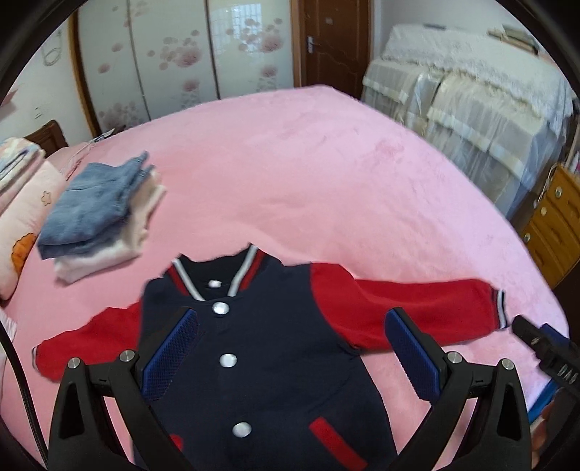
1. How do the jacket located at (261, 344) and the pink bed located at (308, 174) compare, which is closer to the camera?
The jacket is closer to the camera.
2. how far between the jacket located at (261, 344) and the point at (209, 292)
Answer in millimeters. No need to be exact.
My estimate is 107 millimeters.
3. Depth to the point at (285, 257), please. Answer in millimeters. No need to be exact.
The depth is 332 millimeters.
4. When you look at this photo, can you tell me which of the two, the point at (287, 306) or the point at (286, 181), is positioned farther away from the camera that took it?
That's the point at (286, 181).
